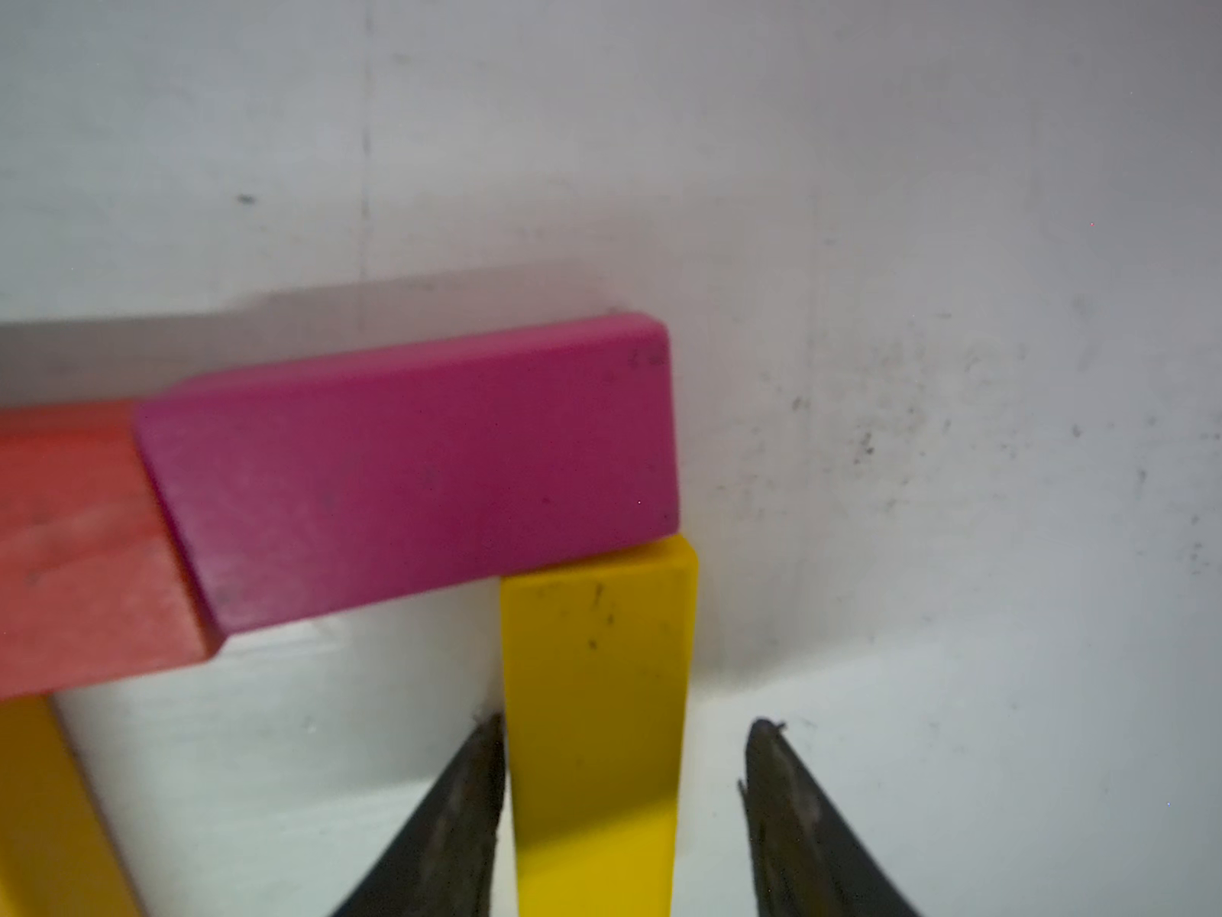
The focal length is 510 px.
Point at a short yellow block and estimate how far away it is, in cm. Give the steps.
Position in the image: (595, 674)
Endpoints: (506, 725), (684, 725)
Size in the image = 684 - 506 = 178 px
True size ≈ 2.8 cm
Depth = focal length × true size / size in the image = 510 × 2.8 / 178 = 8.0 cm
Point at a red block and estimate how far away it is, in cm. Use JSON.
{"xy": [12, 548], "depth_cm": 5.1}
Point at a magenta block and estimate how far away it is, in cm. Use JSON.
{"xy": [415, 468], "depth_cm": 5.8}
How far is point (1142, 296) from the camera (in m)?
0.095
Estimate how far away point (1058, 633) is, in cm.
12.2
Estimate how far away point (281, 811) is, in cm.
8.6
